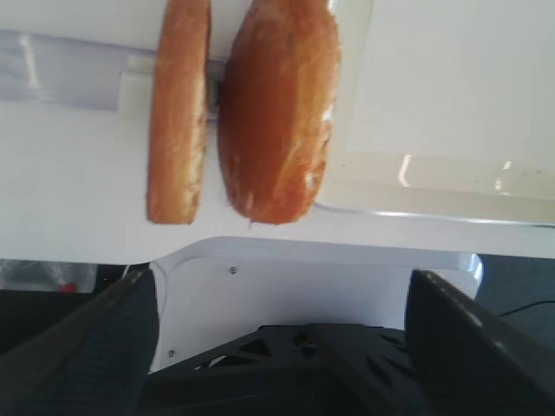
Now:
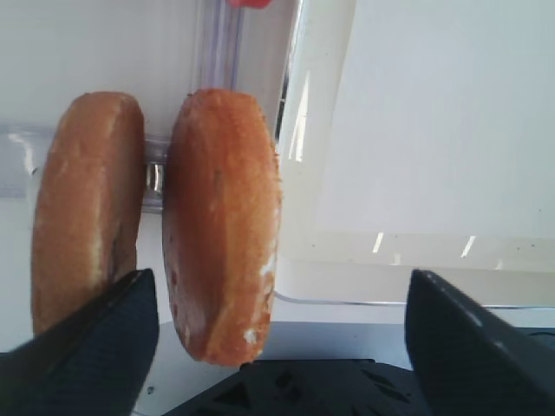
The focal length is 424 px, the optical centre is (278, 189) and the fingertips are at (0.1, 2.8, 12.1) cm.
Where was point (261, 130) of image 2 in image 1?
[324, 6]
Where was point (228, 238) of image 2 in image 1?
[299, 86]
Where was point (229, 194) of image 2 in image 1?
[301, 49]
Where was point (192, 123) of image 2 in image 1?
[261, 16]
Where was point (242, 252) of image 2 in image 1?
[309, 97]
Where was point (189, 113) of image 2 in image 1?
[257, 11]
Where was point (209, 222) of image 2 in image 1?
[280, 82]
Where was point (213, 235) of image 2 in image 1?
[285, 89]
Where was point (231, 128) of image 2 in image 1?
[301, 1]
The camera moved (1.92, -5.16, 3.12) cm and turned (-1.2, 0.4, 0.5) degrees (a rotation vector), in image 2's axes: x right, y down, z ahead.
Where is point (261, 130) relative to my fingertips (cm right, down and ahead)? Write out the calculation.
Match in image 1: (324, 6)
Lens distortion: small
Corrected for the turn = (324, 6) rotated by (1.2, -0.4, -0.5) degrees = (320, -5)
Shift in y = -5 - 130 = -135 px
Pixels from centre = -5 - 189 = -194 px
Depth = (focal length · move down - pixels from centre · move ahead) / shift = (424 · (-5.16) - (-194) · 3.12) / (-135) = (-2187.84 - (-605.28)) / (-135) = -1582.56 / (-135) = 11.7 cm
Right of the camera = (x - centre x) · depth / focal length = (261 - 278) · 11.7 / 424 = -0.5 cm
Down from the camera = (y - centre y) · depth / focal length = (130 - 189) · 11.7 / 424 = -1.6 cm
Offset = (right, down, depth) - fingertips = (-0.5, -1.6, 11.7) - (0.1, 2.8, 12.1) = (-0.6, -4.4, -0.4) cm
Would the fingertips close on that exact spot? no
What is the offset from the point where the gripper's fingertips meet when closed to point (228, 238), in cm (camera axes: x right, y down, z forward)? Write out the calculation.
Match in image 1: (299, 86)
Lens distortion: small
Corrected for the turn = (299, 86) rotated by (1.2, -0.4, -0.5) degrees = (295, 76)
Shift in y = 76 - 238 = -162 px
Pixels from centre = 76 - 189 = -113 px
Depth = (focal length · move down - pixels from centre · move ahead) / shift = (424 · (-5.16) - (-113) · 3.12) / (-162) = (-2187.84 - (-352.56)) / (-162) = -1835.28 / (-162) = 11.3 cm
Right of the camera = (x - centre x) · depth / focal length = (228 - 278) · 11.3 / 424 = -1.3 cm
Down from the camera = (y - centre y) · depth / focal length = (238 - 189) · 11.3 / 424 = 1.3 cm
Offset = (right, down, depth) - fingertips = (-1.3, 1.3, 11.3) - (0.1, 2.8, 12.1) = (-1.4, -1.5, -0.8) cm
Would the fingertips close on that exact spot? maybe
